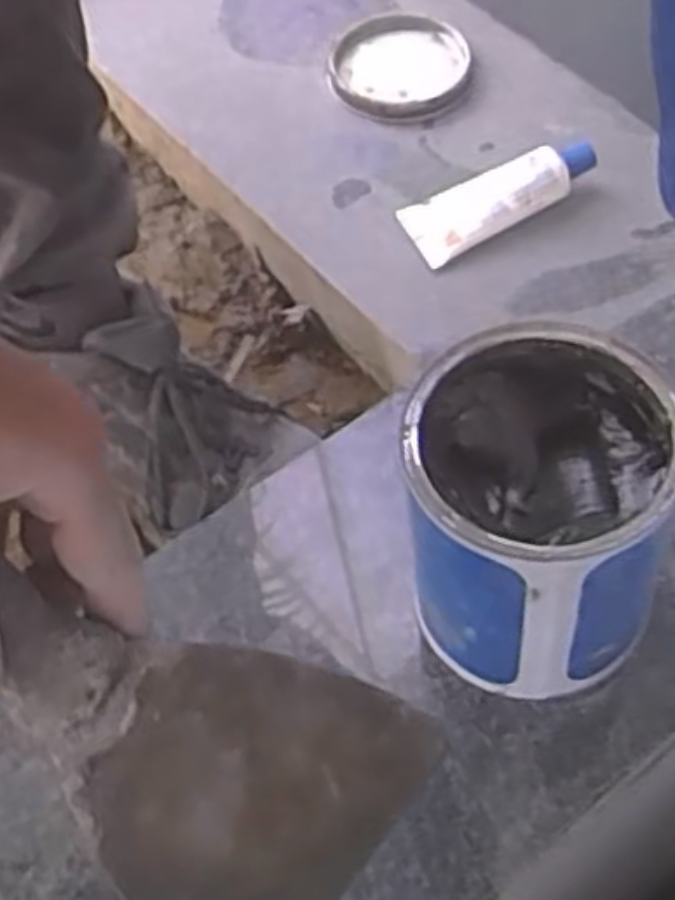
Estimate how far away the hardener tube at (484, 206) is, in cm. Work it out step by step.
Opposite edges: (412, 243), (597, 159)
True size ~ 11.1 cm
Size in the image = sqrt((597 - 412)**2 + (243 - 159)**2) = 203 px
Focal length ~ 1090 px
Distance = focal length * true size / size in the image = 1090 * 11.1 / 203 = 59.6 cm
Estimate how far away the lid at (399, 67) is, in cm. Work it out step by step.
Opposite edges: (326, 65), (472, 65)
True size ~ 8.9 cm
Size in the image = 472 - 326 = 146 px
Distance = focal length * true size / size in the image = 1090 * 8.9 / 146 = 66.4 cm
